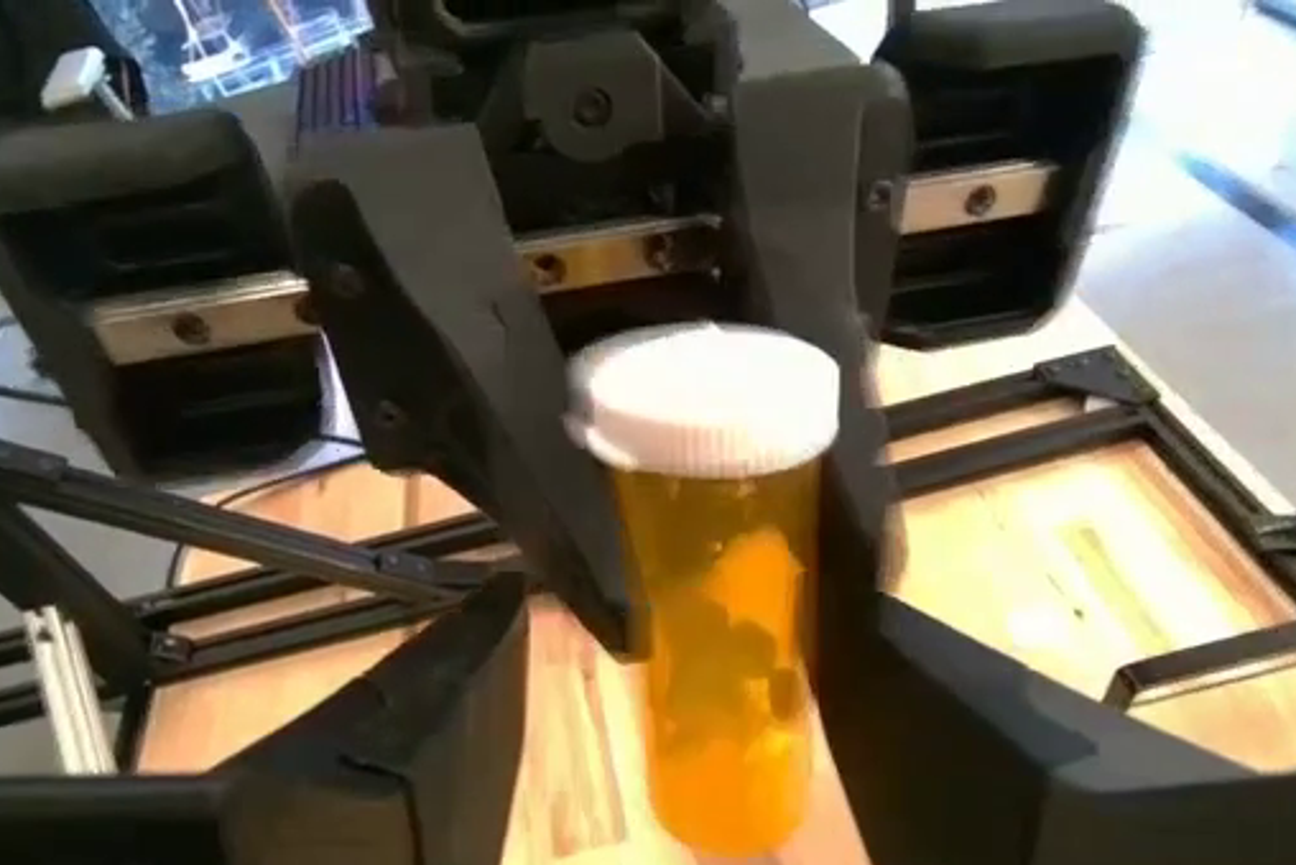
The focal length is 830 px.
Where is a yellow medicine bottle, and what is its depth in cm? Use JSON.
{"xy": [705, 399], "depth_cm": 8.9}
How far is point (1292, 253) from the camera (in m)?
1.86
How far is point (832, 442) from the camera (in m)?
0.10
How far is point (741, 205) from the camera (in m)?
0.12
